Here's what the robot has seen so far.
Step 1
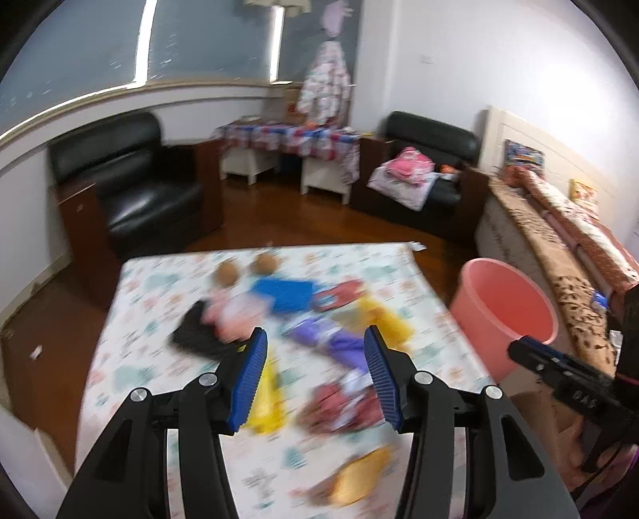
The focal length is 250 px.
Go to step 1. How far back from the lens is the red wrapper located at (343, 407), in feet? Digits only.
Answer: 0.7
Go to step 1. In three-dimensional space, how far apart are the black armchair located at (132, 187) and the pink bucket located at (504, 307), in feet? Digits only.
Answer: 5.4
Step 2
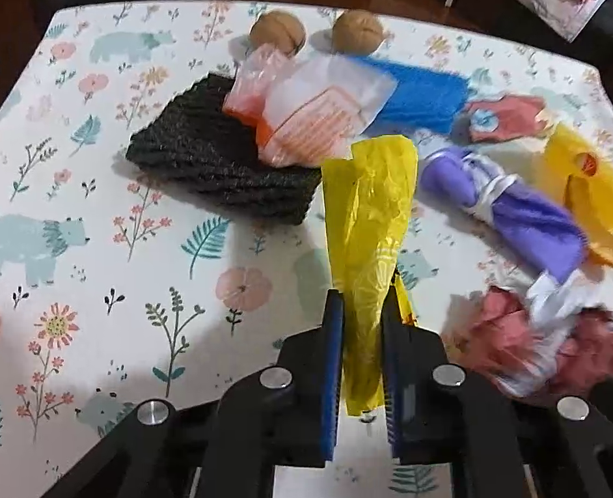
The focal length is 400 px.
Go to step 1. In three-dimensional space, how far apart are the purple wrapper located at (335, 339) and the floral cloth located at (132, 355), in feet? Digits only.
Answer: 0.8
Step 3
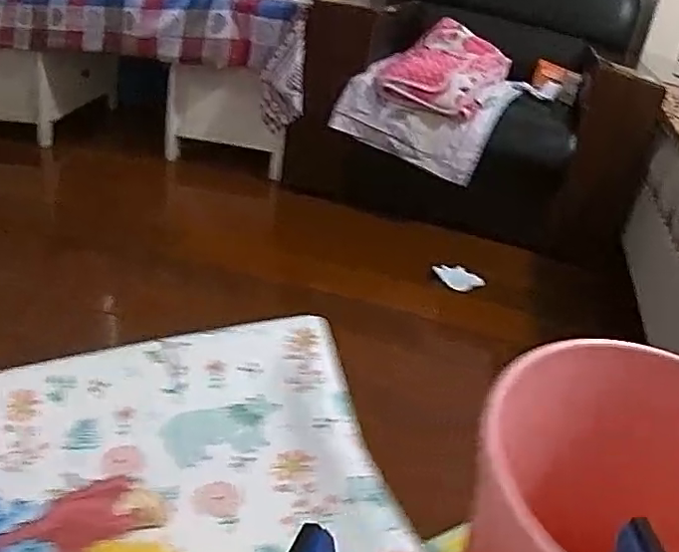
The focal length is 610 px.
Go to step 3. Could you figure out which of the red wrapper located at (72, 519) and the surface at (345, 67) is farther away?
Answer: surface at (345, 67)
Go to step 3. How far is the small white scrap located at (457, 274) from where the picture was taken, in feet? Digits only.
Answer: 4.7
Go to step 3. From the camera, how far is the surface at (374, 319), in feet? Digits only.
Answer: 4.2
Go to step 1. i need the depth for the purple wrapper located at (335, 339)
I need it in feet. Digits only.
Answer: 0.9
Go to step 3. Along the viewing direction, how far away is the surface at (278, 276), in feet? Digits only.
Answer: 4.5
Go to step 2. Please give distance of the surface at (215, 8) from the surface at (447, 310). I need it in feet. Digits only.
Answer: 0.9
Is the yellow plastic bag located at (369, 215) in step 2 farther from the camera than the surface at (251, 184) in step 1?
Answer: no
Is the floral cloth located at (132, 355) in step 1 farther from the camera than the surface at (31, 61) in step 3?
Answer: no
